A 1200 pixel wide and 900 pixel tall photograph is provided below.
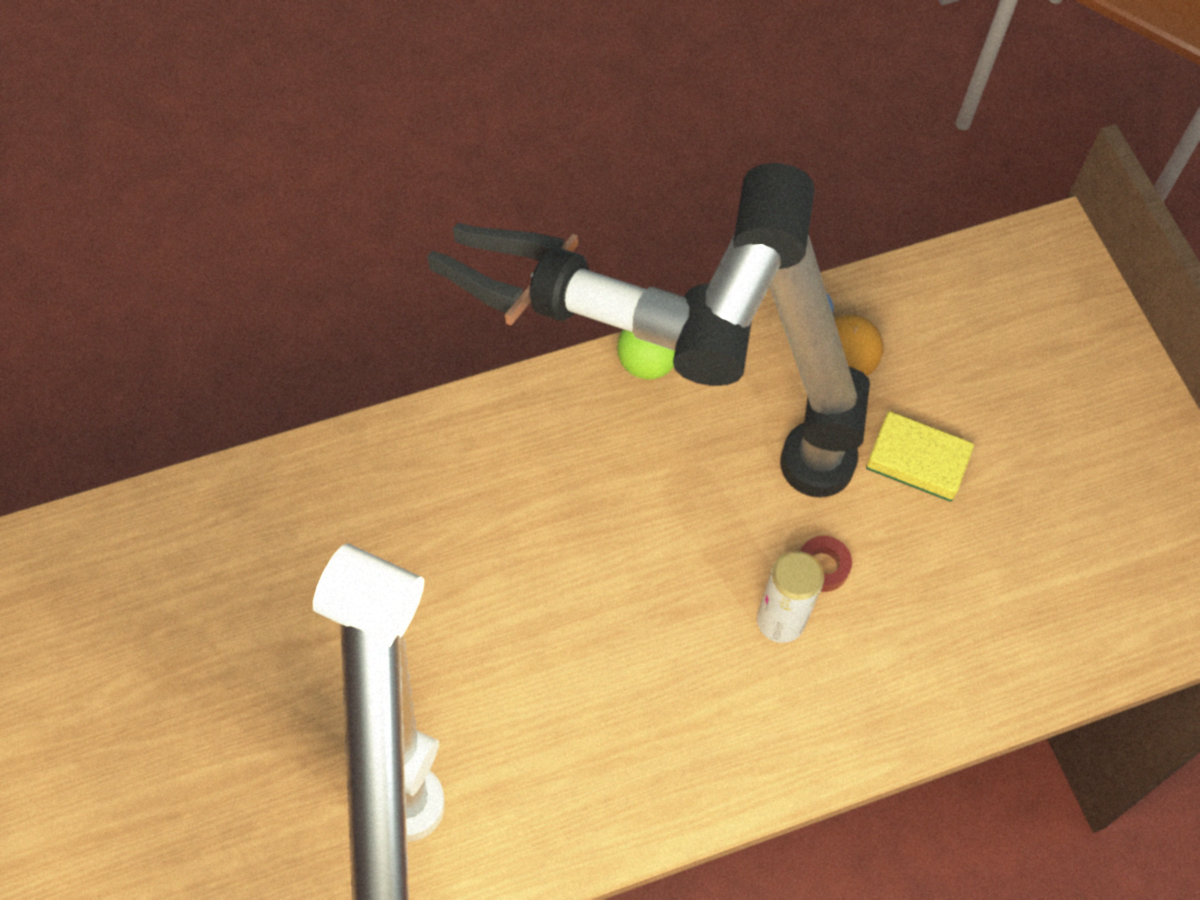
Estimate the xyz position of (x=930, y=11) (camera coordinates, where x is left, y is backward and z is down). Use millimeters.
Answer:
(-649, -3337, -861)

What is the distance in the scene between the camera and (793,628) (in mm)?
1775

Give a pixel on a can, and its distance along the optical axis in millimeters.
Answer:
[789,596], 1700 millimeters

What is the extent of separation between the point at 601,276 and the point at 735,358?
159 millimetres

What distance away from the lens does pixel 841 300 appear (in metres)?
2.010

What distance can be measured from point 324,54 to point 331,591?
222.5cm

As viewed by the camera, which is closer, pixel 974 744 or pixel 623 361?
pixel 974 744

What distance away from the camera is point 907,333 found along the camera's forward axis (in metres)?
1.994

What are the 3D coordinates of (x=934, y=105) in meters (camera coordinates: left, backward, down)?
(-0.637, -3.235, -0.656)

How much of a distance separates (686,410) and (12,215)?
1643 millimetres

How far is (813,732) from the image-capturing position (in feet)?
5.821

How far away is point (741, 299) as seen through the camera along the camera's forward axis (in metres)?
1.495

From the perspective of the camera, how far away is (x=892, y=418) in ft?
6.269

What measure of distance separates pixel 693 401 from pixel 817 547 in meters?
0.228

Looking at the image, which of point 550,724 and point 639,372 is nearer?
point 550,724

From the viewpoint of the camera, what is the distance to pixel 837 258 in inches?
121.00

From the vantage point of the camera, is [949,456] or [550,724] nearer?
[550,724]

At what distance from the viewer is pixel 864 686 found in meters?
1.799
